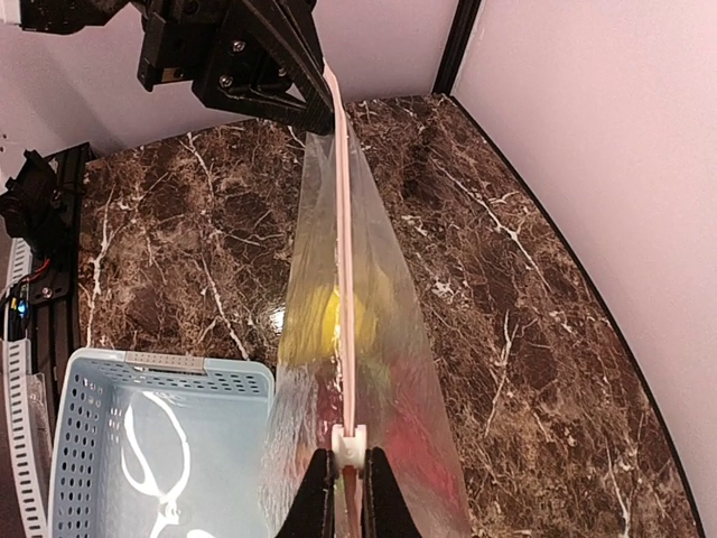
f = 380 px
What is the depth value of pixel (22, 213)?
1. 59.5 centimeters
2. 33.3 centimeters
2. 33.3 centimeters
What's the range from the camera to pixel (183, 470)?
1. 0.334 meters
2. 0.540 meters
1. 0.334 meters
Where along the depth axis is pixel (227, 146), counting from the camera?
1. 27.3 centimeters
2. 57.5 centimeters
2. 57.5 centimeters
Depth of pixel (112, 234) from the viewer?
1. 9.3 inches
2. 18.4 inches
2. 18.4 inches
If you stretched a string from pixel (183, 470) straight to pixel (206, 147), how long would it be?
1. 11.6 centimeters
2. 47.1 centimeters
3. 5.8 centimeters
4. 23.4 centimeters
2. 47.1 centimeters
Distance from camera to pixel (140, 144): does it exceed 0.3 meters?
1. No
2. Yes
2. Yes
